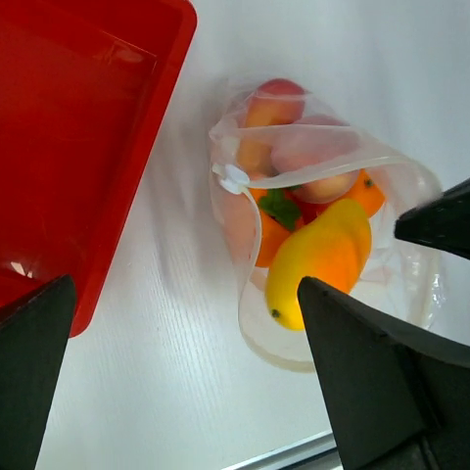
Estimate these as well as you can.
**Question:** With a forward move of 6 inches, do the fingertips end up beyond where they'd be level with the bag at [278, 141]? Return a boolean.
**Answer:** false

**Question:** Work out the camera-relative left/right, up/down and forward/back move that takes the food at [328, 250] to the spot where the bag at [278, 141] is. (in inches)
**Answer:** 1.1 to the left, 3.7 up, 1.8 forward

